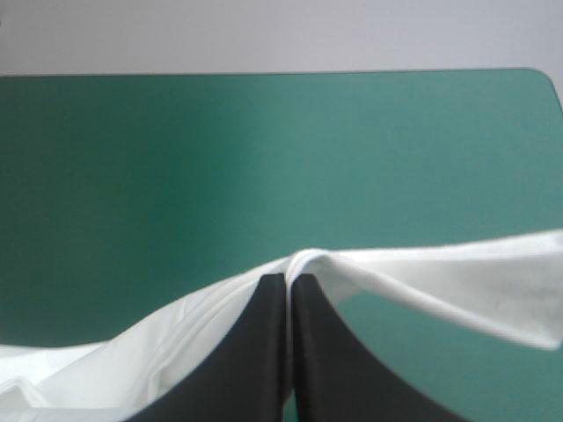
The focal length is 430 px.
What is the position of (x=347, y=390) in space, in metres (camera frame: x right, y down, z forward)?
(0.010, 0.031, 0.067)

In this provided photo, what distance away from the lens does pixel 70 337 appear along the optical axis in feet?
1.545

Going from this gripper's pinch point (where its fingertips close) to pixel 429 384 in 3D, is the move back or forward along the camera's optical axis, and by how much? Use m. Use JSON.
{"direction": "forward", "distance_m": 0.309}

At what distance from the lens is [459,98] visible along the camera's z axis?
0.637m

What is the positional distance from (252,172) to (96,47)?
357 millimetres

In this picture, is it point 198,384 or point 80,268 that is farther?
point 80,268

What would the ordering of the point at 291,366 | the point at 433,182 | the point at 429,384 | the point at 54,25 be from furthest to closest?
the point at 54,25
the point at 433,182
the point at 429,384
the point at 291,366

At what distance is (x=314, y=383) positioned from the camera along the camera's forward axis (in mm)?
70

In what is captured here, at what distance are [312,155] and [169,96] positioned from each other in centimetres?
24.7

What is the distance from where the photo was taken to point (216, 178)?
22.81 inches

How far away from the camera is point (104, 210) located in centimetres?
55.9

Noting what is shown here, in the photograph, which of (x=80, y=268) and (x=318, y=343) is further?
(x=80, y=268)

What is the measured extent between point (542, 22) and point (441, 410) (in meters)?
0.822

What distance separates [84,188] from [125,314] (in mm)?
191

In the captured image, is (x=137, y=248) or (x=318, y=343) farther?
(x=137, y=248)

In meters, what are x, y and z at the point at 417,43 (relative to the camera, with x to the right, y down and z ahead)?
(0.218, -0.235, 0.698)

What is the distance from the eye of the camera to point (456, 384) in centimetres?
43.1

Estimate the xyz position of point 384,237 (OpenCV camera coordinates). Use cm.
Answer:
(12.4, 5.6, 51.8)

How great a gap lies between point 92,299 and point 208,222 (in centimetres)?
15.5

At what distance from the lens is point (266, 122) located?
63.0 cm

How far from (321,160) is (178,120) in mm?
222

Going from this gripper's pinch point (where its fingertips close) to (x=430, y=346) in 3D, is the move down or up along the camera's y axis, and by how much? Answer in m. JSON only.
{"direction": "down", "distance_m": 0.129}

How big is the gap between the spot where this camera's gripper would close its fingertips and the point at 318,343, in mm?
40

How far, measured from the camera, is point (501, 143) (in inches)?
23.13

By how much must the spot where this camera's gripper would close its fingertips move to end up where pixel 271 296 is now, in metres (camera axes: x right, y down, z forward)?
(-0.004, -0.007, -0.020)

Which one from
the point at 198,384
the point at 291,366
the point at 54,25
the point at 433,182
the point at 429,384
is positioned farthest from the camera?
the point at 54,25

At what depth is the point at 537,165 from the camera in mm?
565
